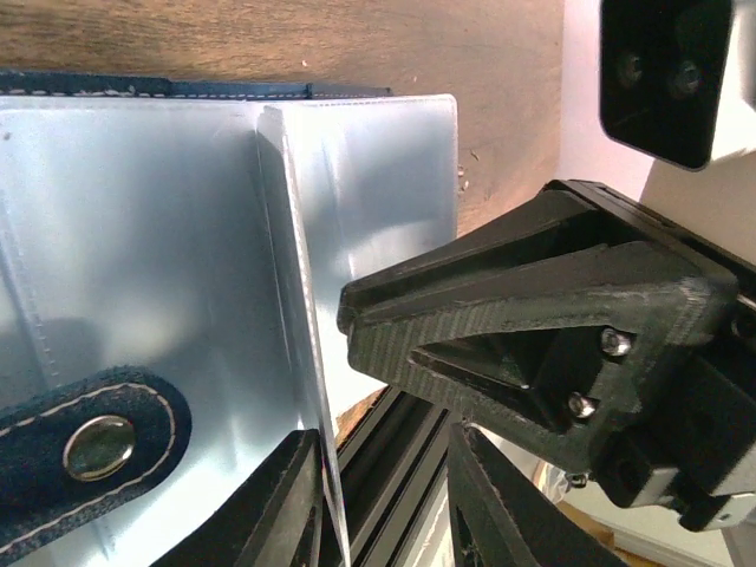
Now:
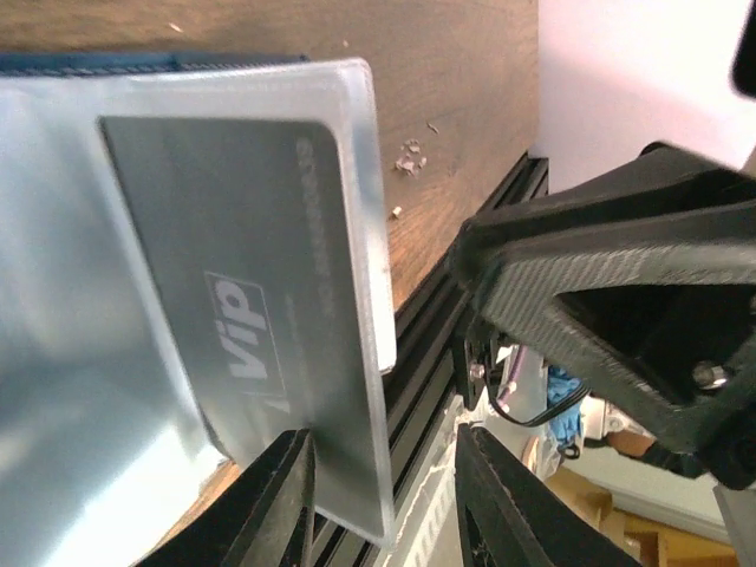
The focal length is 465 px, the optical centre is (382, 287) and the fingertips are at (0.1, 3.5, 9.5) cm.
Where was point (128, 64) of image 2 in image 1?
[279, 91]
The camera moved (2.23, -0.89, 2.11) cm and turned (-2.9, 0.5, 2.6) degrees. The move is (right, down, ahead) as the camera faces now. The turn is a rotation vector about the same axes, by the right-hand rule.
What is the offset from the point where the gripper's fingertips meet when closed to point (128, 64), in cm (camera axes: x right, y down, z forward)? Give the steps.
Match in image 1: (279, 91)
Lens distortion: small
Without the rotation = (279, 91) rotated by (2.9, -0.5, -2.6) degrees = (263, 67)
Parallax in x = 263 - 128 = 135 px
Pixels from centre = 263 - 382 = -119 px
Depth = (focal length * move right - pixels from centre * move ahead) / parallax = (465 * 2.23 - (-119) * 2.11) / 135 = (1036.95 - (-251.09)) / 135 = 1288.04 / 135 = 9.5 cm
Right of the camera = (x - centre x) * depth / focal length = (128 - 382) * 9.5 / 465 = -5.2 cm
Down from the camera = (y - centre y) * depth / focal length = (64 - 287) * 9.5 / 465 = -4.6 cm
Offset = (right, down, depth) - fingertips = (-5.2, -4.6, 9.5) - (0.1, 3.5, 9.5) = (-5.3, -8.1, 0.0) cm
Would closing now pinch that exact spot? no
